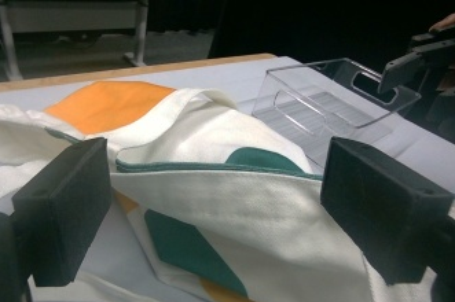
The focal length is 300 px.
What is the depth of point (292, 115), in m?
0.452
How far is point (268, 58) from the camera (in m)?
0.761
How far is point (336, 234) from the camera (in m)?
0.167
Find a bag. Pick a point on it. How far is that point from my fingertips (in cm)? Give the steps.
Where the fingertips would meet: pixel (211, 151), depth: about 10.8 cm
Bag: pixel (216, 187), depth: about 17.1 cm
Forward = object depth - fingertip depth = 17.1 - 10.8 = 6.3 cm
Right of the fingertips: about 0.6 cm
Down from the fingertips: about 1.7 cm
Distance = sqrt(forward^2 + right^2 + down^2) = sqrt(6.3^2 + 0.6^2 + 1.7^2) = 6.6 cm
